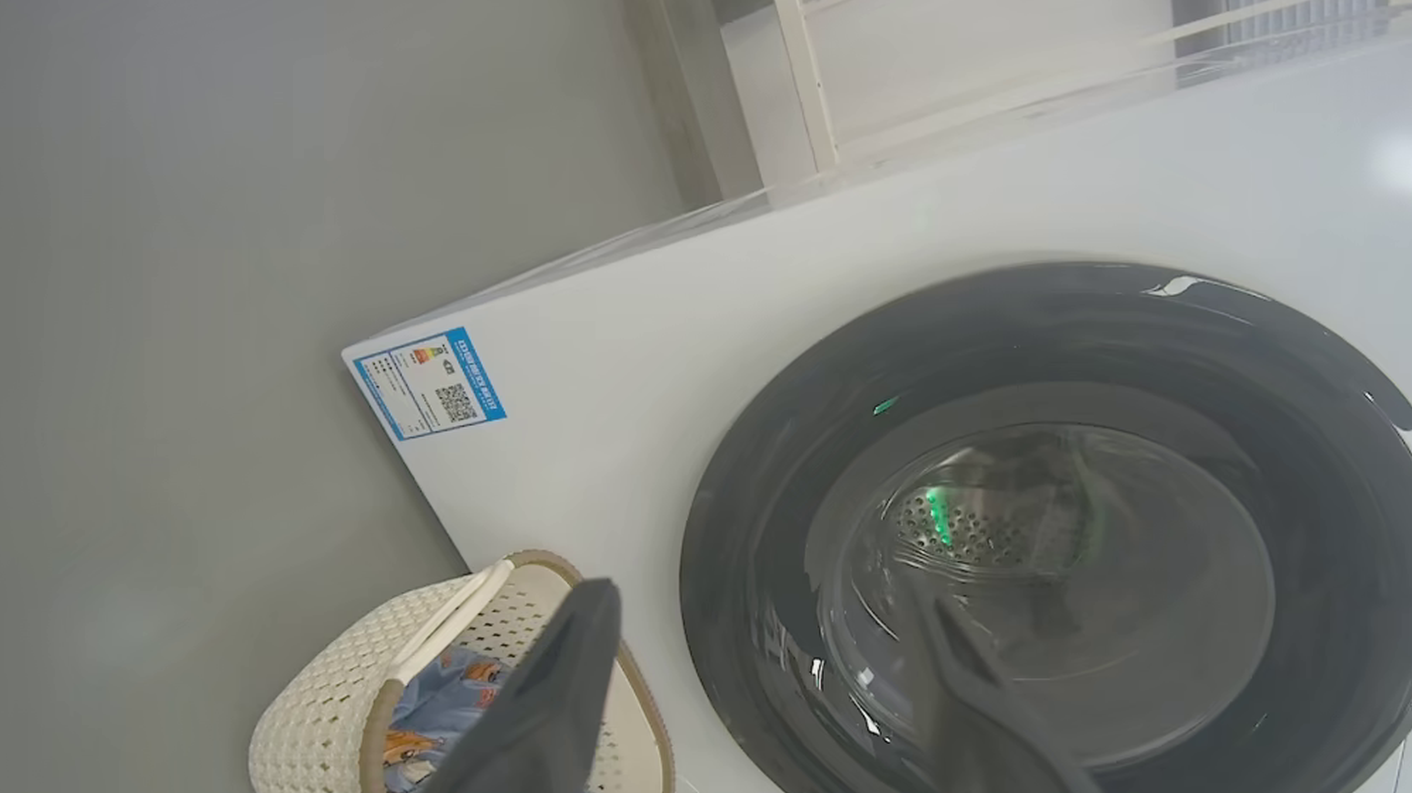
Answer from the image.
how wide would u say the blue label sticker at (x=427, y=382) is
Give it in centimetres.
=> 6.2 cm
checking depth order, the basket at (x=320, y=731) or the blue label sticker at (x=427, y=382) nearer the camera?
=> The basket
